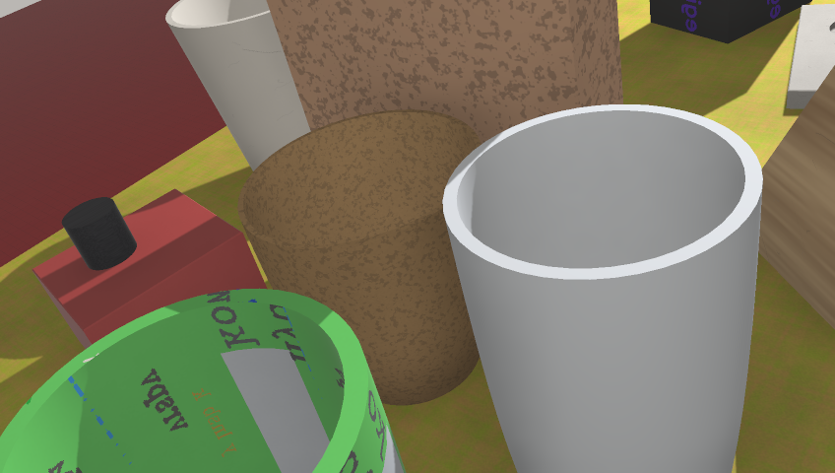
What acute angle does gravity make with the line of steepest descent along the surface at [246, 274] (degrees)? 0 deg
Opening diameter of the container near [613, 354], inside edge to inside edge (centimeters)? 6.6cm
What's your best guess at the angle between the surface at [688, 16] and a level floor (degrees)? 90 deg
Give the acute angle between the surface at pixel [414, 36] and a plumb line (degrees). 0 deg
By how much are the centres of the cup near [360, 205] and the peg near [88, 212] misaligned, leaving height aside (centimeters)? 12.5cm
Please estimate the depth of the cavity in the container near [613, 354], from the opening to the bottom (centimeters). 9.4cm
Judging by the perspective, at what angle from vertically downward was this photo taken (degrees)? 55 deg
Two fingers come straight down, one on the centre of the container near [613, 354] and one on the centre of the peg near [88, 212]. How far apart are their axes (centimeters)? 20.7cm
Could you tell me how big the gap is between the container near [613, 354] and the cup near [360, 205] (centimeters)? 0.9cm
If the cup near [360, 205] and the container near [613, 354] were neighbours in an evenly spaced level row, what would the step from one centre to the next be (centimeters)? 8.5cm
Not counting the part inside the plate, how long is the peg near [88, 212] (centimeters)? 2.1cm
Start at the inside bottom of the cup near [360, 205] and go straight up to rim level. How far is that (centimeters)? 7.9cm
